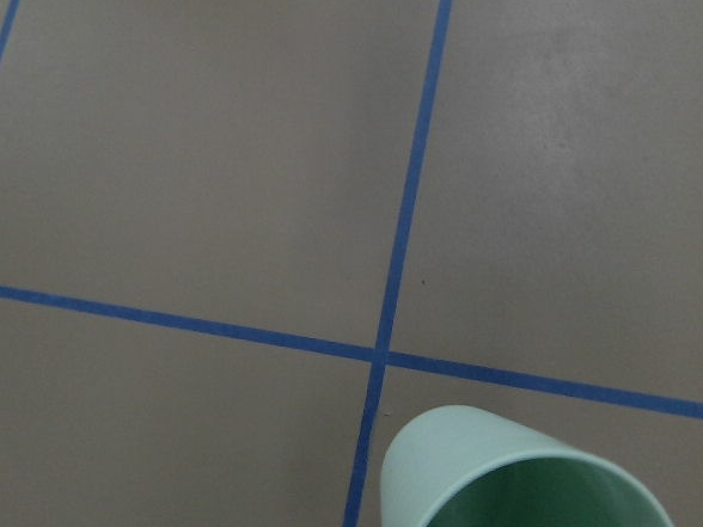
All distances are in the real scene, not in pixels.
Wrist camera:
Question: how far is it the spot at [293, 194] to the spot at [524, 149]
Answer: around 16.3 cm

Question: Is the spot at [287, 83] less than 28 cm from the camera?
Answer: no

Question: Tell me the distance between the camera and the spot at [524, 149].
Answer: around 38.0 cm

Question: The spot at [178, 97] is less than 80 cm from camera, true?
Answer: yes

